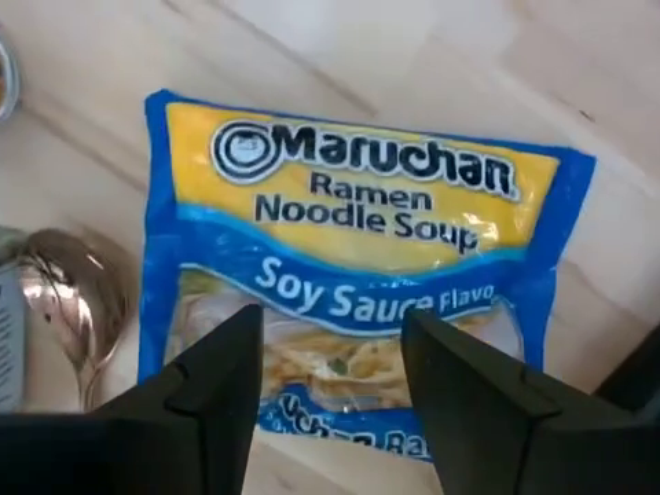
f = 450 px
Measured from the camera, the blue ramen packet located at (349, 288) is 0.133 m away.
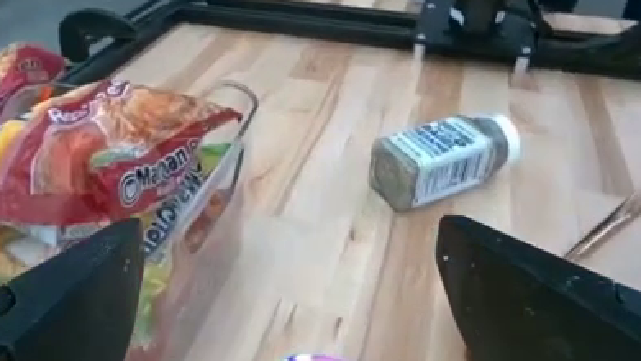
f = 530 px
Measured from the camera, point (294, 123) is 0.489 m away.
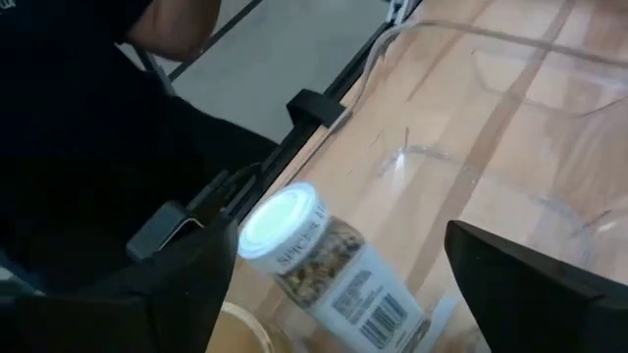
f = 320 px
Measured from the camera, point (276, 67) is 1.629 m away.
